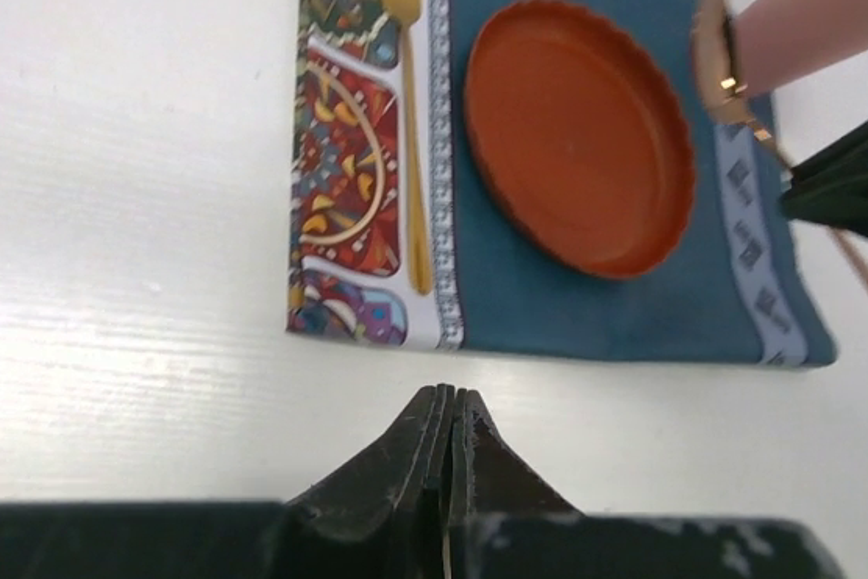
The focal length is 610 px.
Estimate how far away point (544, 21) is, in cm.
37.0
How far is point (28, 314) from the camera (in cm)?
21.9
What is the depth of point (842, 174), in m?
0.24
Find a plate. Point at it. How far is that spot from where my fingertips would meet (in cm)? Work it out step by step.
Where the fingertips would meet: at (454, 396), depth ≈ 15.0 cm
Plate: at (572, 113), depth ≈ 37.8 cm
Ahead = object depth − fingertip depth = 37.8 − 15.0 = 22.8 cm
Right of the fingertips ≈ 6.6 cm
Down from the fingertips ≈ -15.1 cm
Straight-line distance = √(ahead² + right² + down²) = √(22.8² + 6.6² + (-15.1)²) = 28.1 cm
